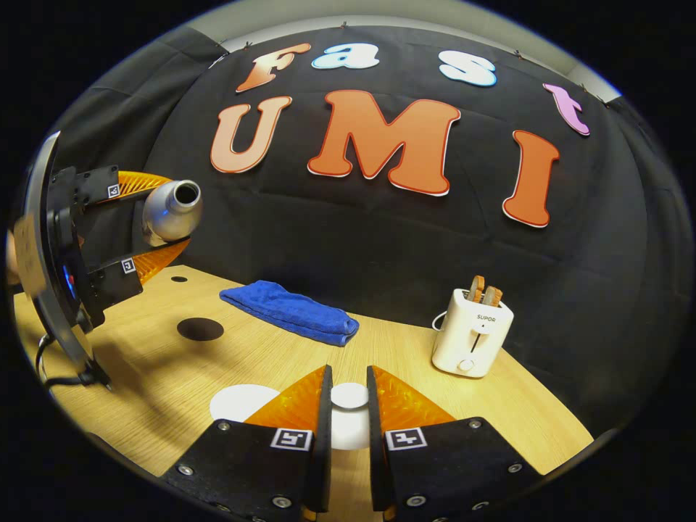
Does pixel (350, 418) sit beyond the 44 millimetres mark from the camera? yes
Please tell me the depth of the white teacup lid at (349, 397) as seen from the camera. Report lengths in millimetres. about 108 millimetres
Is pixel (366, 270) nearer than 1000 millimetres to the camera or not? yes
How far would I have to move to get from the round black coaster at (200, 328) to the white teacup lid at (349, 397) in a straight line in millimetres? about 427 millimetres
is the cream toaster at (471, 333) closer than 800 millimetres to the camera yes
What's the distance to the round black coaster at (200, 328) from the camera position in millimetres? about 394 millimetres
